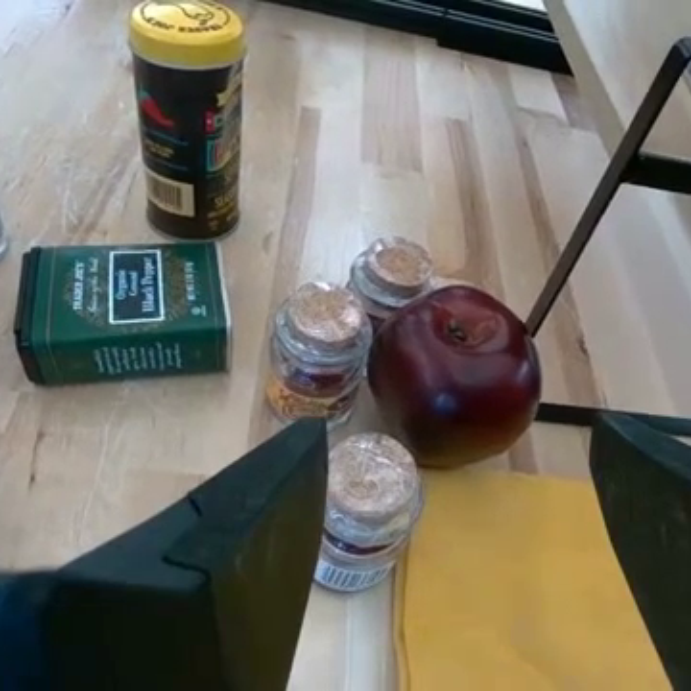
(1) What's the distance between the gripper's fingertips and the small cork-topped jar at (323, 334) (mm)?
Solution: About 134 mm
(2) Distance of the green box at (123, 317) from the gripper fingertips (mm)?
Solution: About 190 mm
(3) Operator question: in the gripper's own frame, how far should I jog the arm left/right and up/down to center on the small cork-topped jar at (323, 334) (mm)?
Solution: 40 mm to the left and 25 mm down
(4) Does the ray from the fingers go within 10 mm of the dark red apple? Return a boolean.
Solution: False
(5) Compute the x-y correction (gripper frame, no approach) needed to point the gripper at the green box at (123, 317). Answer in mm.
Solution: 124 mm to the left and 24 mm down
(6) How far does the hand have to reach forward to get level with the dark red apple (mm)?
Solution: About 115 mm
